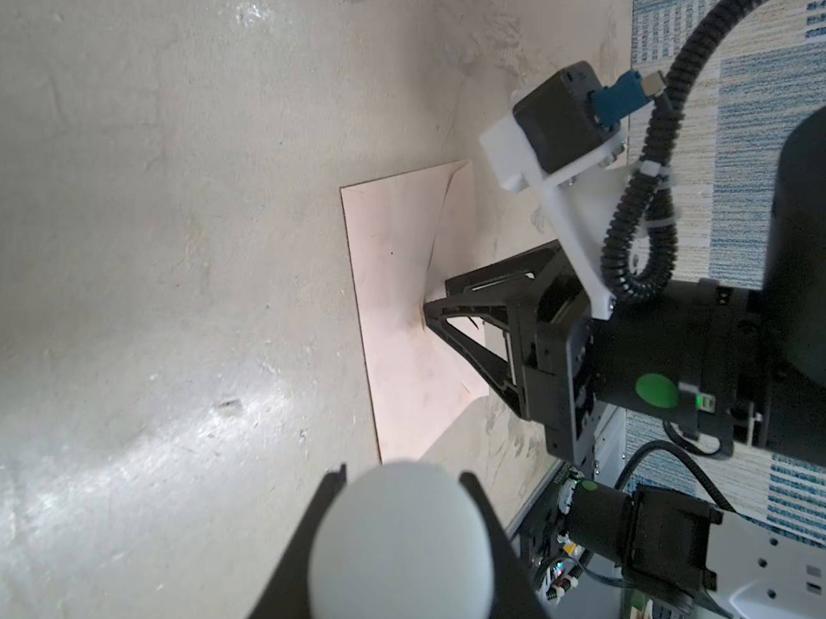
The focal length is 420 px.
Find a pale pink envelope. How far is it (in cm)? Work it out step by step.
Pixel: (409, 214)
Endpoints: (405, 174), (442, 432)
Size in pixels = √((442 − 405)² + (432 − 174)²) = 261 px
Physical size ≈ 15.9 cm
Depth = focal length × physical size / size in pixels = 420 × 15.9 / 261 = 25.6 cm
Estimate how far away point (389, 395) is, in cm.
23.7
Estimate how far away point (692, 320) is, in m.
0.169
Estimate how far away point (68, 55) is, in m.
0.122
